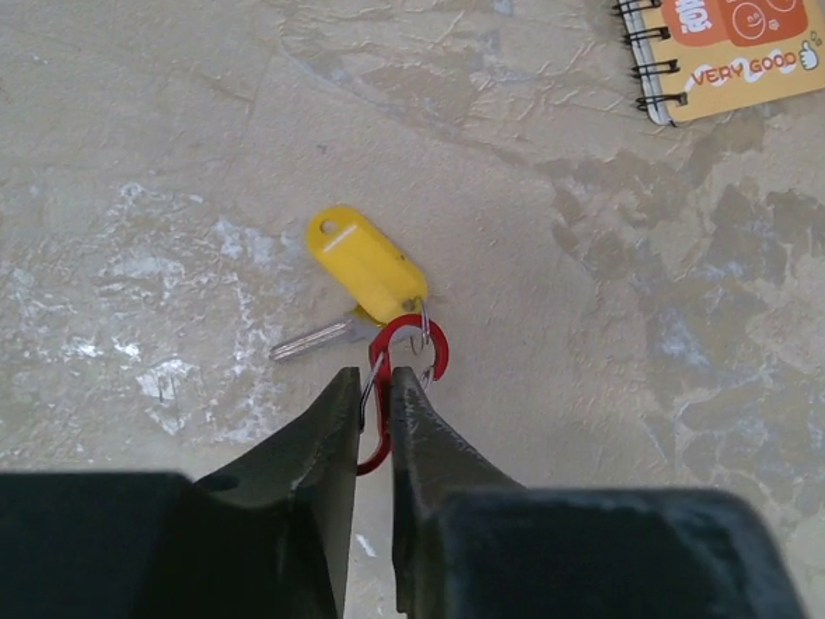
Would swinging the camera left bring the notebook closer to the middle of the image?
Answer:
No.
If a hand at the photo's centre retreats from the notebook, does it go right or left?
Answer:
Left.
